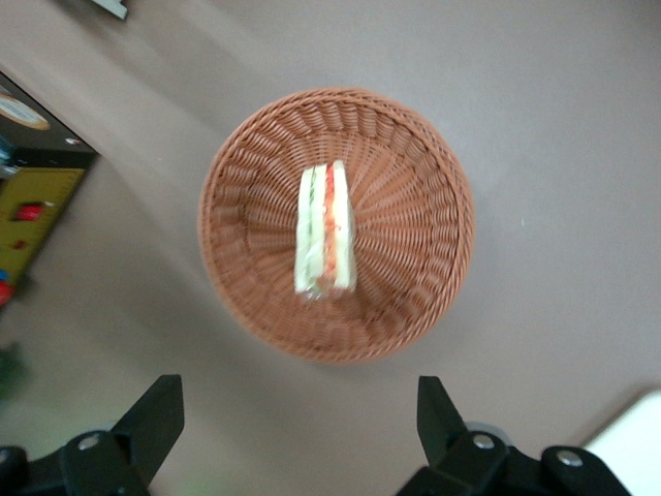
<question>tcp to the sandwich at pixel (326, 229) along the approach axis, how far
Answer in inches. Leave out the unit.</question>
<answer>9.0</answer>
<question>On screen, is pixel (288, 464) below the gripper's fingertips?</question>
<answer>yes</answer>
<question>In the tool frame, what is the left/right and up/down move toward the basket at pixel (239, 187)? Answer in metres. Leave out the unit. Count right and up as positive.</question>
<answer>-0.093, 0.077</answer>
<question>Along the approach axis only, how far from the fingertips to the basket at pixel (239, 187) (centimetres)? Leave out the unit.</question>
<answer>31.0</answer>
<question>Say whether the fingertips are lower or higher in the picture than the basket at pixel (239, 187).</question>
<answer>lower</answer>
